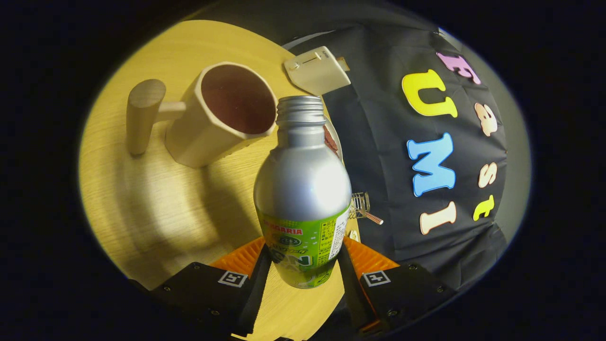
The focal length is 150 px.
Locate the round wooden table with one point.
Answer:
(155,208)

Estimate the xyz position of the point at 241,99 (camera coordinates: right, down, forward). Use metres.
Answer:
(-0.083, -0.113, 0.161)

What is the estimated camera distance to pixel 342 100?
698 mm

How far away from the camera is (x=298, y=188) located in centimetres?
7.7

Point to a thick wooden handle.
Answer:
(142, 113)

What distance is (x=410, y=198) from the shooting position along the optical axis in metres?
0.677

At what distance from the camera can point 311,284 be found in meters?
0.121

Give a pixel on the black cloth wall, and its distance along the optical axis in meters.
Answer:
(378, 142), 0.688 meters

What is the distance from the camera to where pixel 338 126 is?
74.3 cm

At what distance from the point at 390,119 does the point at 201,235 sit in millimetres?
838

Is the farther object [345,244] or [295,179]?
[345,244]

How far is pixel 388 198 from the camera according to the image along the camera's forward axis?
726 millimetres

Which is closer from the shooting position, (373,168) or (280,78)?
(280,78)

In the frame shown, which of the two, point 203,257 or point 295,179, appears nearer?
point 295,179

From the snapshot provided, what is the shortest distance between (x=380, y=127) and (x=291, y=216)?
29.74 inches

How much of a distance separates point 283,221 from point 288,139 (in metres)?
0.052

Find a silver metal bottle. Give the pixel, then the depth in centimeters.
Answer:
(303, 189), 7.7 centimeters

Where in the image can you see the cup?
[223, 116]

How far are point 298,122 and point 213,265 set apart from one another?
123 millimetres

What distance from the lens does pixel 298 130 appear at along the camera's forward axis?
79mm

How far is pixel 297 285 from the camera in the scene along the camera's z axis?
12.4cm

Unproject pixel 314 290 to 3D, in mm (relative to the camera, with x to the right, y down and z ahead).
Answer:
(20, 336, 295)
